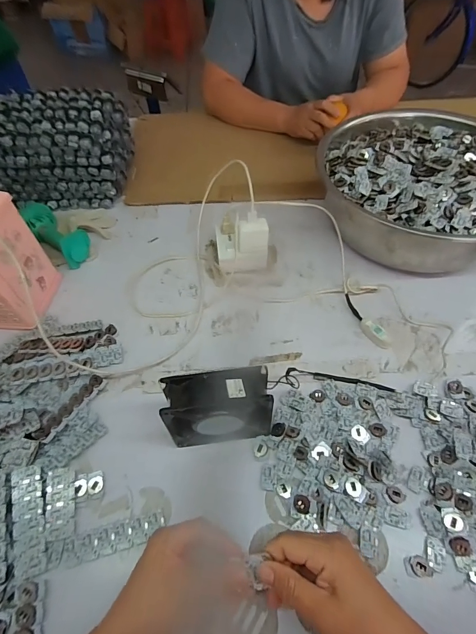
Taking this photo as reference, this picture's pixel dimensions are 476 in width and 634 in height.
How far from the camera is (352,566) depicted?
289mm

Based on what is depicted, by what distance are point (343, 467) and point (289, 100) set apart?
962 mm

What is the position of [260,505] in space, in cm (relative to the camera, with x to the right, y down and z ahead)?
(2.6, 22.0, 40.3)

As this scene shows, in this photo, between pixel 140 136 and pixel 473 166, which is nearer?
pixel 473 166

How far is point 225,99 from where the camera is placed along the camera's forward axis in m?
0.91

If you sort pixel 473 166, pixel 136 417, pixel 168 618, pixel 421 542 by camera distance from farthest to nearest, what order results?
pixel 473 166
pixel 136 417
pixel 421 542
pixel 168 618

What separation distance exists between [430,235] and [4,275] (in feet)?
2.01

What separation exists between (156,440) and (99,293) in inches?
11.26

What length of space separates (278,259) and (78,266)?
1.219 ft

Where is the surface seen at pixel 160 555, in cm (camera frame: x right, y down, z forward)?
(-7.1, 22.0, 31.8)

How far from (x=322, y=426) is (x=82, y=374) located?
342mm

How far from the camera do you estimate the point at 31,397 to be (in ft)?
1.58

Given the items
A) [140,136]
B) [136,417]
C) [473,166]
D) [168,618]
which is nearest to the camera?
[168,618]

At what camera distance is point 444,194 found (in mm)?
513

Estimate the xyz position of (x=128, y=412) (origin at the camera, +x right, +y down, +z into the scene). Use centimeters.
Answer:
(-15.1, 13.1, 47.7)

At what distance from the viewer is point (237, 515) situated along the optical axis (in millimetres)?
403

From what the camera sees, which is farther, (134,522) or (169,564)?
(134,522)

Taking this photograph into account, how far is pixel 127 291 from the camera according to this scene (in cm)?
60.7

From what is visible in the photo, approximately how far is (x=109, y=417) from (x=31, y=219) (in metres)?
0.43

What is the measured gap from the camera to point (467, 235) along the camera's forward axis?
50.0 cm

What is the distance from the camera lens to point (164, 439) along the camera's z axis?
0.46 m

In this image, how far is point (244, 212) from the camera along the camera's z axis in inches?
21.78

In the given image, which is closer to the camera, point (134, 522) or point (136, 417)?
point (134, 522)
